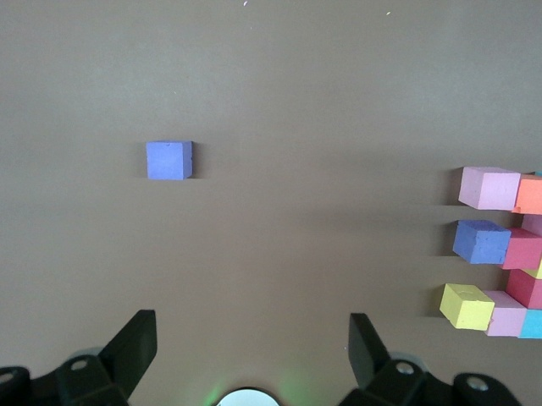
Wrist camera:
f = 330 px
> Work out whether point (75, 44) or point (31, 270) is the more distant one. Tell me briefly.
The farther one is point (31, 270).
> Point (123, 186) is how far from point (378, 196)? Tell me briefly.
Looks like 0.464 m.
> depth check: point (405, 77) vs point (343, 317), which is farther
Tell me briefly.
It would be point (343, 317).
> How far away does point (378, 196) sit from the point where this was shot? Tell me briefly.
I'd say 0.595 m.
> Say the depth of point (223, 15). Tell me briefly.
It's about 0.521 m away.
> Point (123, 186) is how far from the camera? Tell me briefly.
That's 0.595 m.
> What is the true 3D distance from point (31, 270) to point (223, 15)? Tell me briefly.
The distance is about 0.598 m.
